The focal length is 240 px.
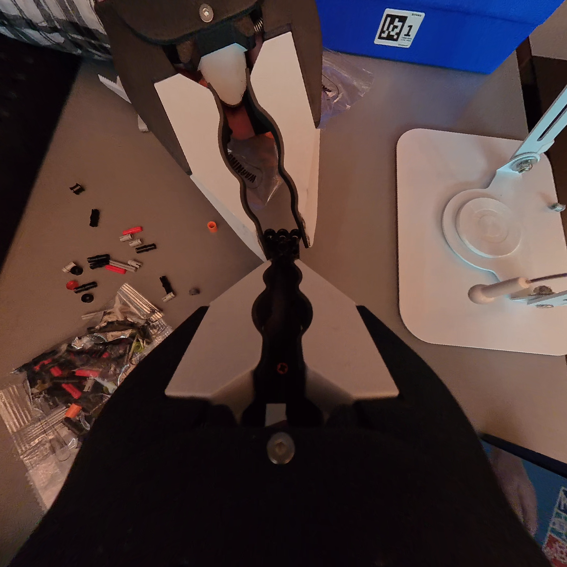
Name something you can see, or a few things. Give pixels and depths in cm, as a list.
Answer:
- black beam [282,237]: 15.1 cm

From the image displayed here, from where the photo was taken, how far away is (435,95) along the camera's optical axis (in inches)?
10.80

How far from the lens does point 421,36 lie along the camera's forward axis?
255 millimetres

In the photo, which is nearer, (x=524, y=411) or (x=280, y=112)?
(x=280, y=112)

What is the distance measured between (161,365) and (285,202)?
0.20 meters

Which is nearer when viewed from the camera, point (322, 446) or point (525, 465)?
point (322, 446)

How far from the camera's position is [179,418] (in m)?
0.06

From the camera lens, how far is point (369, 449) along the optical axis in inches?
1.94

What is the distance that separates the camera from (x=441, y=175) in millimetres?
247

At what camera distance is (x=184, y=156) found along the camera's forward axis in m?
0.12

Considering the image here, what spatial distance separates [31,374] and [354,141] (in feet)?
1.15

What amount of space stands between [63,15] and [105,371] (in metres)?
0.30

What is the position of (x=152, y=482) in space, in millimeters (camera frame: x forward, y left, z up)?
(44, 24, -37)

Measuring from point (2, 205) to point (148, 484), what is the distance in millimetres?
287

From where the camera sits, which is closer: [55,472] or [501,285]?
[501,285]

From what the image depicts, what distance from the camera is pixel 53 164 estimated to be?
0.745 feet

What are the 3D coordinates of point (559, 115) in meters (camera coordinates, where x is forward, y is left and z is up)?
(0.193, -0.224, 0.136)

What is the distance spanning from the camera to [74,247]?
21.1cm
